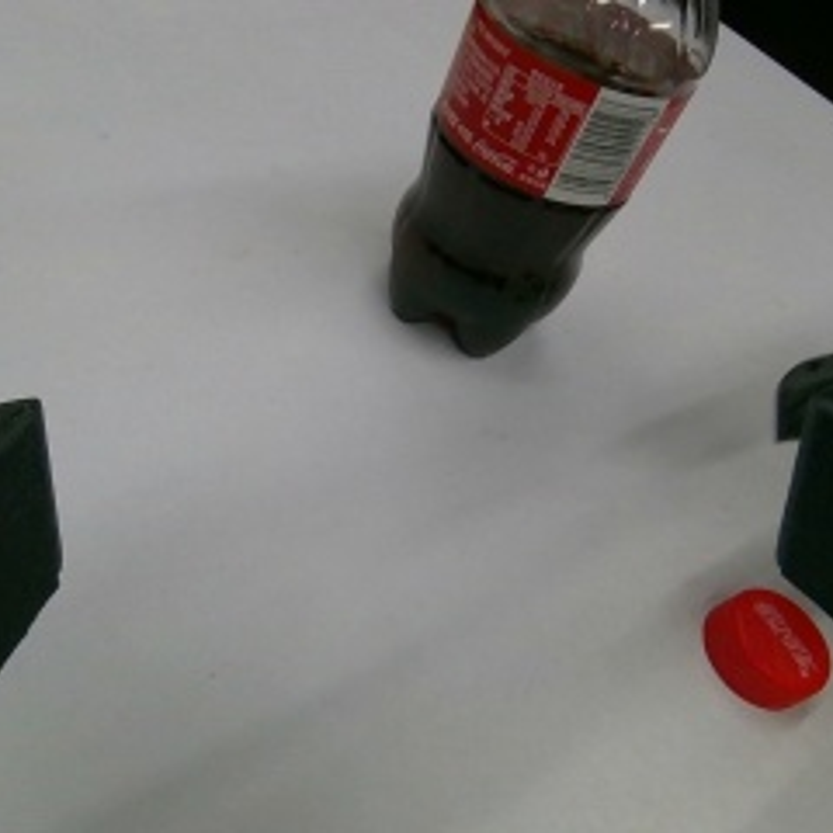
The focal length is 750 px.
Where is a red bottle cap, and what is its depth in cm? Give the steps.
Position in the image: (765, 636)
Opposite edges: (730, 685), (804, 611)
Span in the image = √((804 - 730)² + (685 - 611)²) = 105 px
Physical span ≈ 2.9 cm
Depth = focal length × physical span / span in the image = 750 × 2.9 / 105 = 20.7 cm
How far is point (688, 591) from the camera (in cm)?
21.4
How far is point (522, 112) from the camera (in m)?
0.186
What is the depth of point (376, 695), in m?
0.170
